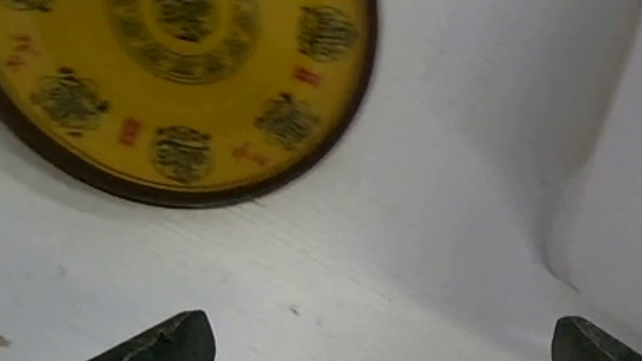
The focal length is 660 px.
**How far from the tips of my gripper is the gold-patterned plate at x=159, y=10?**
16.1 centimetres

